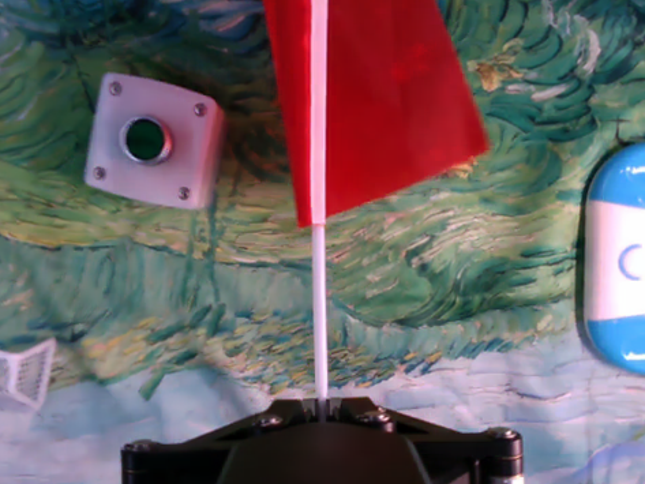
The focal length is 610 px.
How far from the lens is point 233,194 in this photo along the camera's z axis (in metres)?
0.464

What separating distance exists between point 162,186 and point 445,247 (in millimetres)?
215

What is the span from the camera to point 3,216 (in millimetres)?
455

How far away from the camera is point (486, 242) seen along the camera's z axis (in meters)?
0.473

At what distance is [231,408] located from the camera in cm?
47.5

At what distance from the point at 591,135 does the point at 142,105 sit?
32.6cm

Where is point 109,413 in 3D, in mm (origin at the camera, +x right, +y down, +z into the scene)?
(-162, 131, 471)

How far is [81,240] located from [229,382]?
0.154m

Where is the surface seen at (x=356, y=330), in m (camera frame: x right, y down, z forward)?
(0.026, 0.069, 0.474)

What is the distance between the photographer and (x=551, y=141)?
469 millimetres

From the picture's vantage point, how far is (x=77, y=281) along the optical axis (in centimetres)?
46.2

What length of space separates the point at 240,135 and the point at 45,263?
0.173 meters

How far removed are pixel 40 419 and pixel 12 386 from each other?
0.068 m

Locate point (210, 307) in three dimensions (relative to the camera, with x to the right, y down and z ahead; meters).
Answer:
(-0.085, 0.050, 0.468)

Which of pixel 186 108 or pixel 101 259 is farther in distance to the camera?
pixel 101 259

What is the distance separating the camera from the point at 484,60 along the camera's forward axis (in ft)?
1.523

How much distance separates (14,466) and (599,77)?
1.752 feet

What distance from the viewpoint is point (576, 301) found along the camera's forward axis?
475 millimetres

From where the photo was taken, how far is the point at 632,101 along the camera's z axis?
46.9 centimetres

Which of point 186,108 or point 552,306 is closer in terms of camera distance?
point 186,108
